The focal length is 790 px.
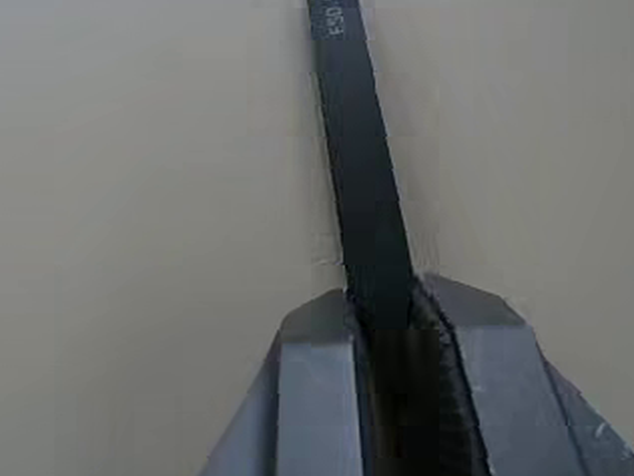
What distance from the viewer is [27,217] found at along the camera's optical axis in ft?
0.365

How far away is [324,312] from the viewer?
0.091m

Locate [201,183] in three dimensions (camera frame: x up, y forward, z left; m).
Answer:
(0.008, 0.115, 0.017)

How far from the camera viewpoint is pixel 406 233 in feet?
0.356

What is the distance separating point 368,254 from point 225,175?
25 millimetres

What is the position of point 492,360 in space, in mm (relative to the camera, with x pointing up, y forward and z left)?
(-11, 74, -16)

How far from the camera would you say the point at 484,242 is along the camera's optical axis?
0.111 meters

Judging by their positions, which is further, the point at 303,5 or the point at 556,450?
the point at 303,5

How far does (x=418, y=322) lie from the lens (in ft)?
0.300

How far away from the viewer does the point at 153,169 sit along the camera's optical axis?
0.383ft

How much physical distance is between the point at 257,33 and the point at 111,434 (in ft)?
0.236

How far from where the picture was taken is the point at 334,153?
11.6 cm

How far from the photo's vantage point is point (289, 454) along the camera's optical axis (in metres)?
0.066

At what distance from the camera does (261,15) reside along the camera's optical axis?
0.448 ft

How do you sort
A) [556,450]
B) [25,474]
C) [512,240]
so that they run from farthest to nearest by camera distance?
[512,240] → [25,474] → [556,450]

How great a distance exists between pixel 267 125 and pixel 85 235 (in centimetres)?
3.2

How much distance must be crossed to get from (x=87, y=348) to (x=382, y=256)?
0.131 ft

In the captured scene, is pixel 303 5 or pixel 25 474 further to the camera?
pixel 303 5

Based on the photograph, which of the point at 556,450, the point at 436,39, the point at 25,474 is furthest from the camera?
the point at 436,39

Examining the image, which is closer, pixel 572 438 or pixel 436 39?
pixel 572 438

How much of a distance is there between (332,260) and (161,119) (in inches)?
1.44

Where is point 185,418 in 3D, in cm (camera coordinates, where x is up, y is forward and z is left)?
(-2.2, 9.5, 1.6)
